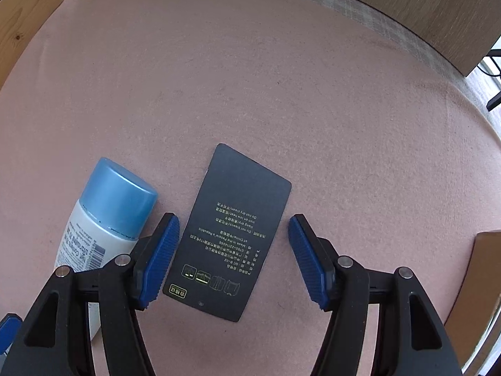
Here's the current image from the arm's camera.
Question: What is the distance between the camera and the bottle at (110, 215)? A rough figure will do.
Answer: Roughly 0.09m from the viewpoint.

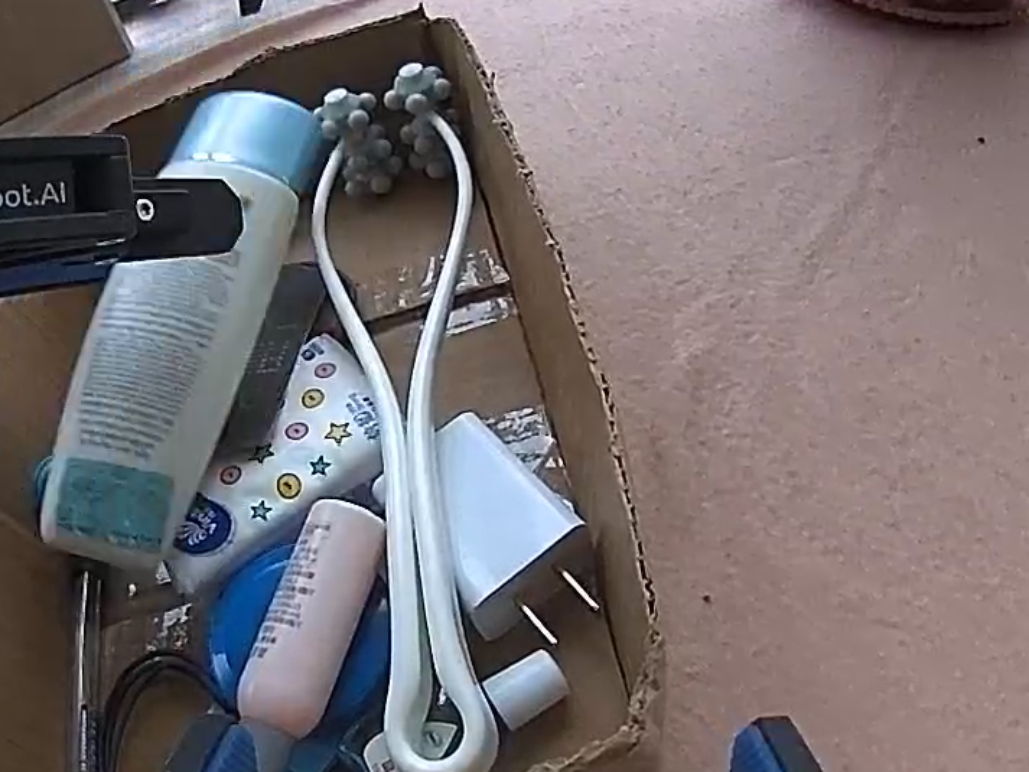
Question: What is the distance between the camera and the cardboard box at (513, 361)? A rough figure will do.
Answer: Roughly 0.27m from the viewpoint.

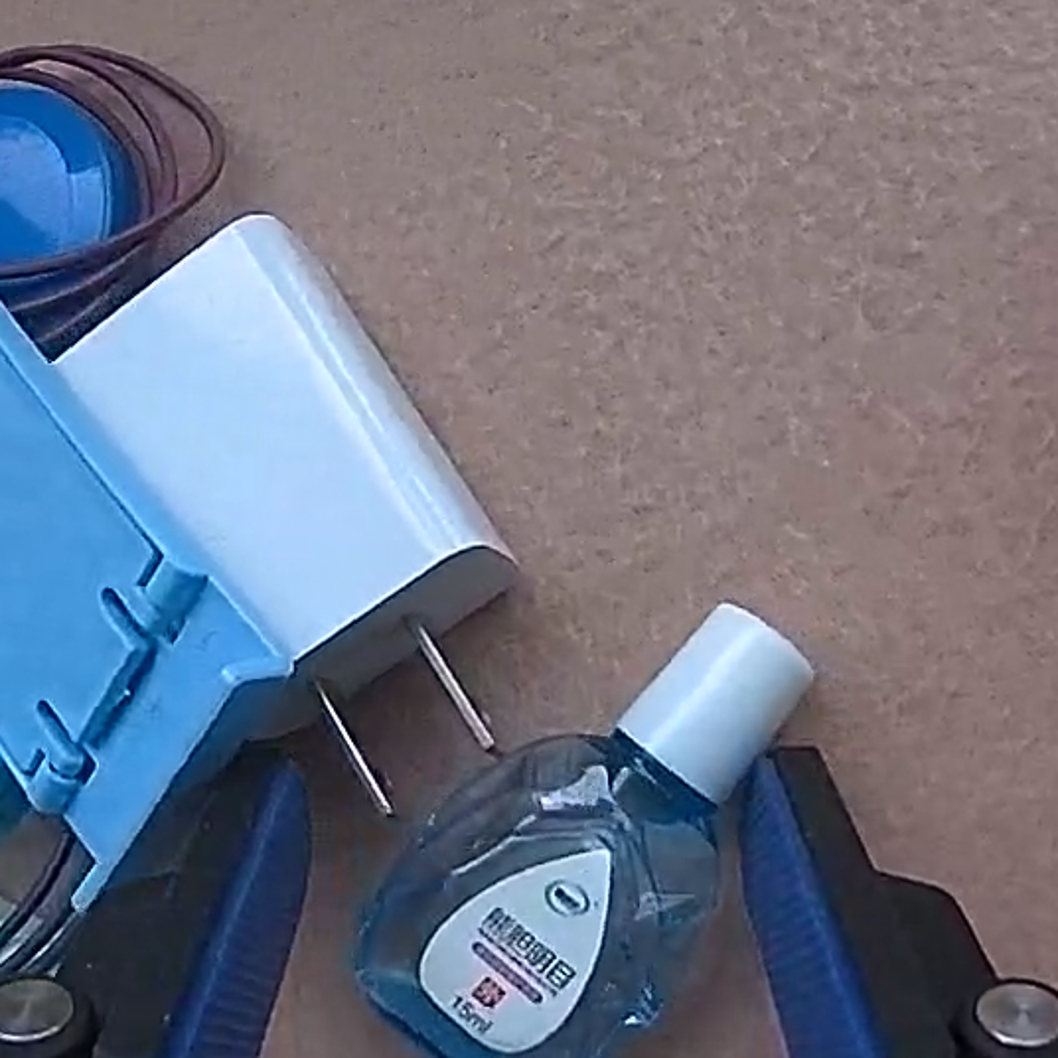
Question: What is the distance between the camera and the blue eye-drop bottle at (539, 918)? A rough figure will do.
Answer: Roughly 0.11m from the viewpoint.

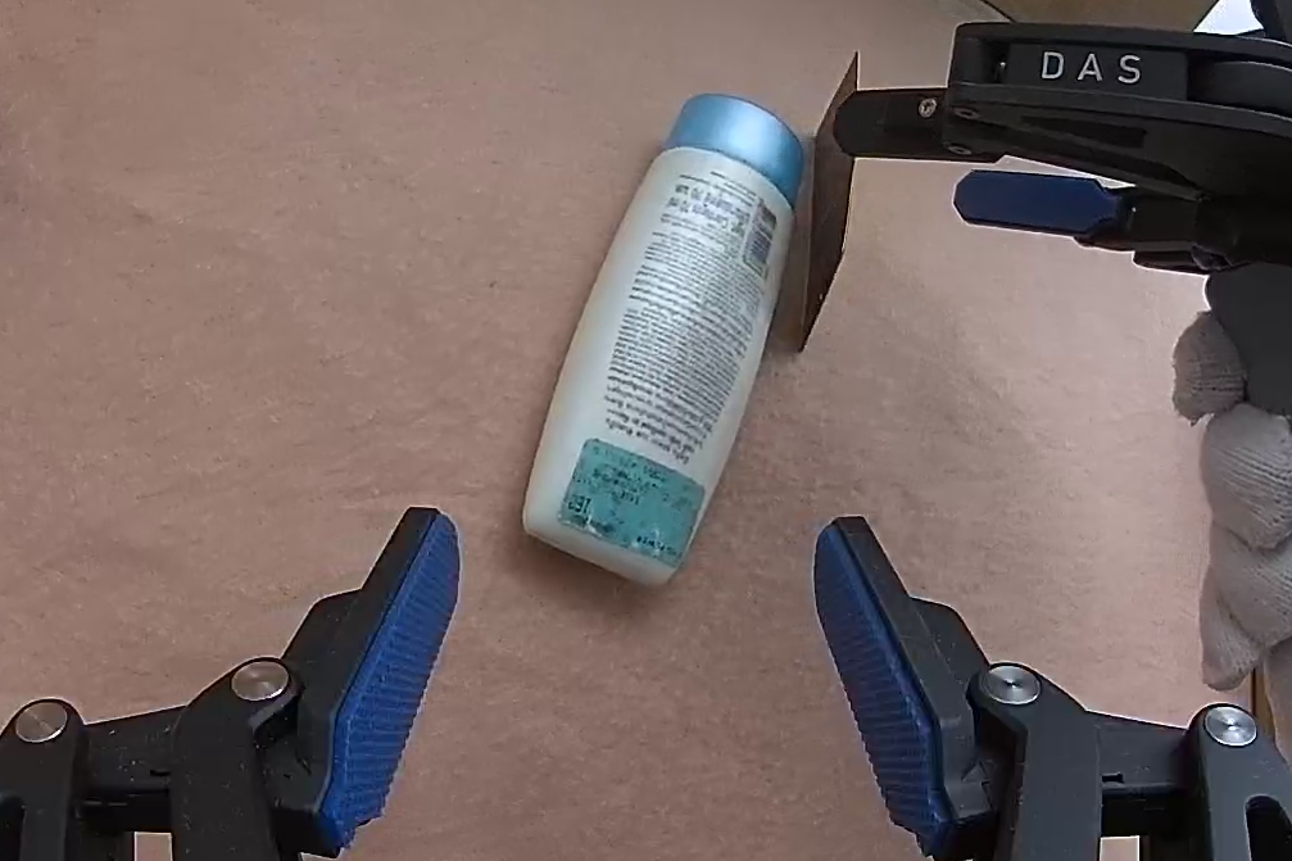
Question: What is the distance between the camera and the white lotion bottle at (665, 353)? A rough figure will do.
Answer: Roughly 0.18m from the viewpoint.

